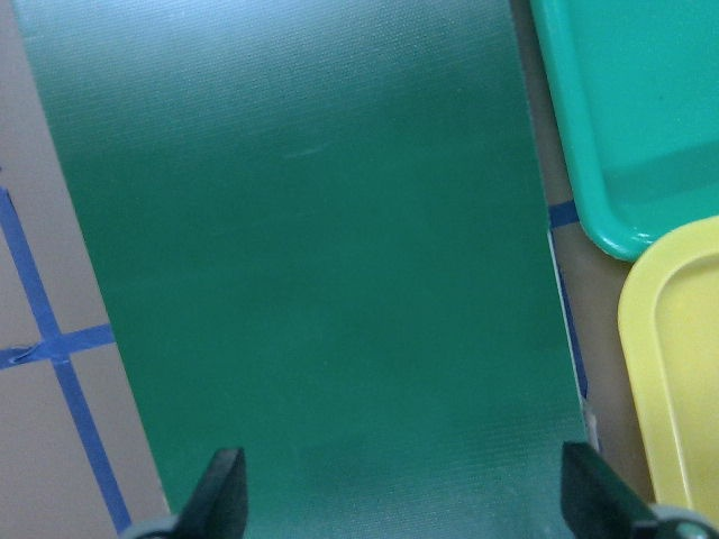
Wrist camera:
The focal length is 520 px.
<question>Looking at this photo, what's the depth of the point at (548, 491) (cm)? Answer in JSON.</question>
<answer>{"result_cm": 17.8}</answer>
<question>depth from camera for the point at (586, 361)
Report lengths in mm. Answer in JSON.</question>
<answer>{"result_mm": 239}</answer>
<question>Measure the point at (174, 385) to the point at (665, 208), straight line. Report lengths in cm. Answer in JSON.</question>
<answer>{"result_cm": 20.8}</answer>
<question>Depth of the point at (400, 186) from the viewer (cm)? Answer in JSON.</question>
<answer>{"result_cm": 16.6}</answer>
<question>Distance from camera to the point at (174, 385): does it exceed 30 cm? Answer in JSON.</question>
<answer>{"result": false}</answer>
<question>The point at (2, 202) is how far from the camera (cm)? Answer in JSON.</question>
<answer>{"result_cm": 24.7}</answer>
